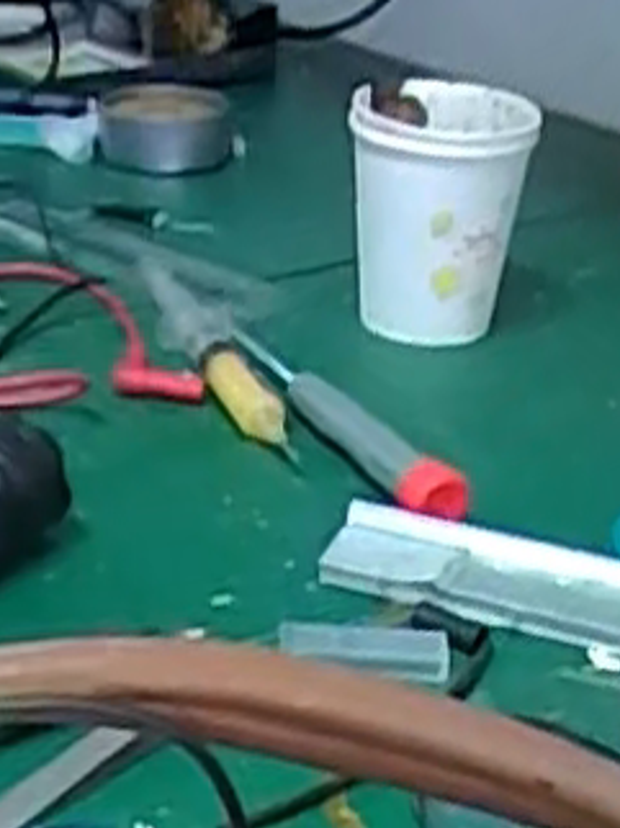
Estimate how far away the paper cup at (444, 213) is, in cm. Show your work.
Endpoints: (444, 80), (444, 348)
Real size ≈ 10.6 cm
Apparent size = 348 − 80 = 268 px
Focal length ≈ 1690 px
Depth = focal length × real size / apparent size = 1690 × 10.6 / 268 = 66.8 cm
